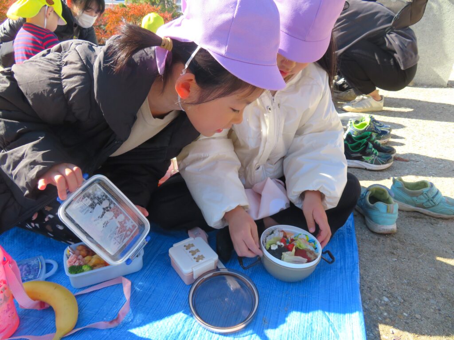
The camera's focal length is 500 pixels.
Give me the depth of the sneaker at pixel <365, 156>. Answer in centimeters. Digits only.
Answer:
149.8
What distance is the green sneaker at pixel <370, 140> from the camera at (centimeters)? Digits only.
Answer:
154.0
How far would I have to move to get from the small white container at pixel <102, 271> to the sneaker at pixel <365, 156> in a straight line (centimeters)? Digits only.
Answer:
89.9
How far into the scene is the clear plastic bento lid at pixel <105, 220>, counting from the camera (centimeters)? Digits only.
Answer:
89.0
